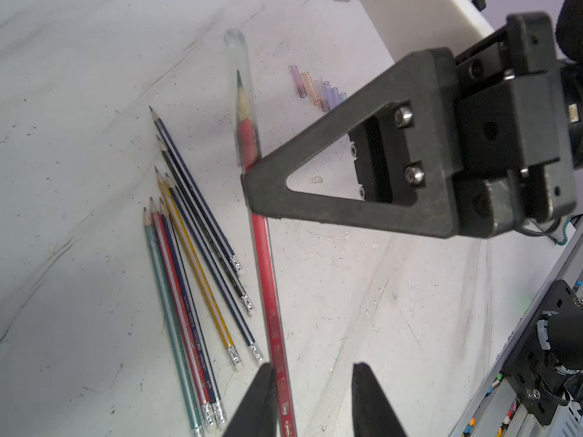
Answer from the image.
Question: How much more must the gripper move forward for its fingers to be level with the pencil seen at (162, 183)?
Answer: 197 mm ahead.

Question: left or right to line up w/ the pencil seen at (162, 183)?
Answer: Left for the pencil seen at (162, 183).

